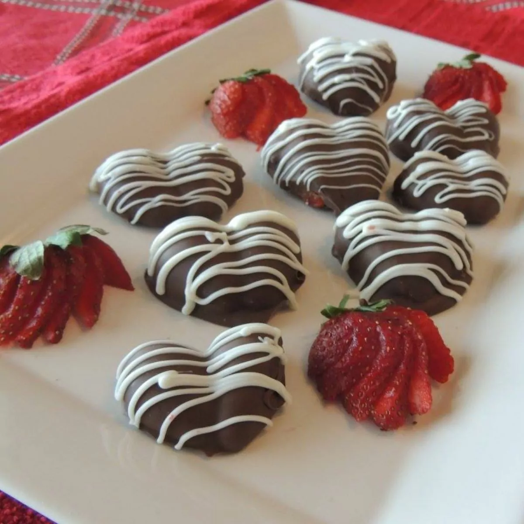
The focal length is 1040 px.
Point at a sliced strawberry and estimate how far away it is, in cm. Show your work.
Pixel: (376, 372)
Edge pixels: (354, 417), (398, 322)
Size in the image = sqrt((398 - 354)^2 + (417 - 322)^2) = 105 px
Real size: about 2.9 cm
Depth = focal length * real size / size in the image = 1040 * 2.9 / 105 = 28.7 cm
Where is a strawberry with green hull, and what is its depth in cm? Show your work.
Pixel: (379, 361)
Edge pixels: (311, 346), (448, 376)
Size in the image = sqrt((448 - 311)^2 + (376 - 346)^2) = 140 px
Real size: about 3.8 cm
Depth = focal length * real size / size in the image = 1040 * 3.8 / 140 = 28.2 cm
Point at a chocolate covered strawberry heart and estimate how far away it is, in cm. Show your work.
Pixel: (206, 388)
Edge pixels: (119, 401), (284, 377)
Size in the image = sqrt((284 - 119)^2 + (401 - 377)^2) = 167 px
Real size: about 4.4 cm
Depth = focal length * real size / size in the image = 1040 * 4.4 / 167 = 27.4 cm
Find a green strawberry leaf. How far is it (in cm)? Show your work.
Pixel: (364, 308)
Edge pixels: (320, 311), (391, 302)
Size in the image = sqrt((391 - 320)^2 + (311 - 302)^2) = 72 px
Real size: about 2.0 cm
Depth = focal length * real size / size in the image = 1040 * 2.0 / 72 = 28.9 cm
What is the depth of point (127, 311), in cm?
31.0
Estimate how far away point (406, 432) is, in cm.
28.3
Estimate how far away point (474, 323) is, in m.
0.316
